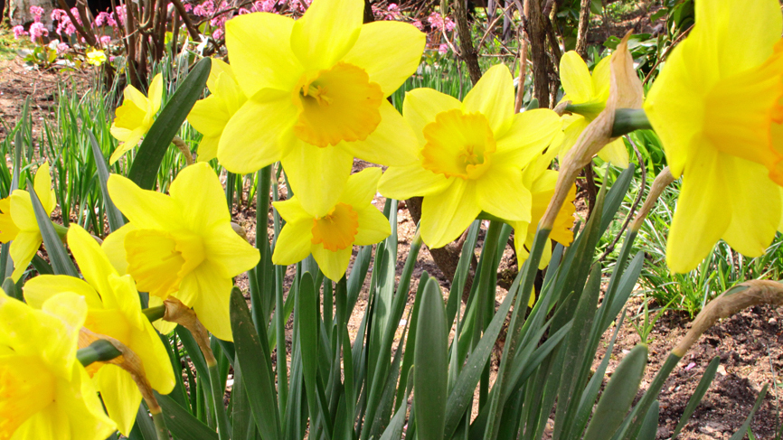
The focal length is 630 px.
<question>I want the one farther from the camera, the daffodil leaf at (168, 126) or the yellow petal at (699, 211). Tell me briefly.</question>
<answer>It's the daffodil leaf.</answer>
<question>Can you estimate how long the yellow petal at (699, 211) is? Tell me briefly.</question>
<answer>Maybe 42 mm.</answer>
